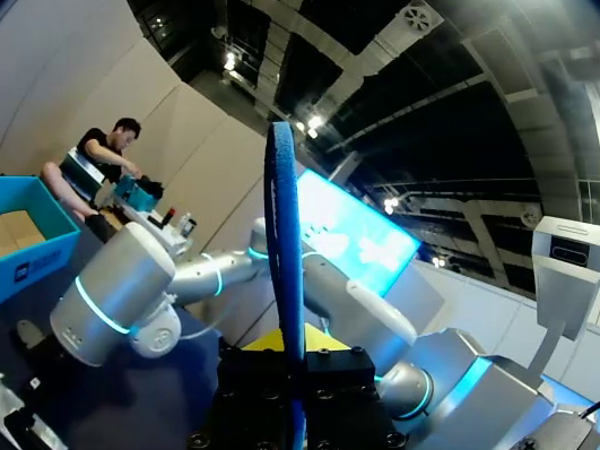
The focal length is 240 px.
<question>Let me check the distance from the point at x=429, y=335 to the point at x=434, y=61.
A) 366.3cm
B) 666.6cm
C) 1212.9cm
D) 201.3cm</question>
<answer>A</answer>
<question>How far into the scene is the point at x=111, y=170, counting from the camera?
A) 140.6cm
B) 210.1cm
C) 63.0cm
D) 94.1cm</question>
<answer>A</answer>
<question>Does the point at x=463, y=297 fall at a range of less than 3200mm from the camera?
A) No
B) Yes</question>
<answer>B</answer>
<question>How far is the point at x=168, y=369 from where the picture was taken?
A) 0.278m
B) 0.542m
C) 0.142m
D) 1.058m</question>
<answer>B</answer>
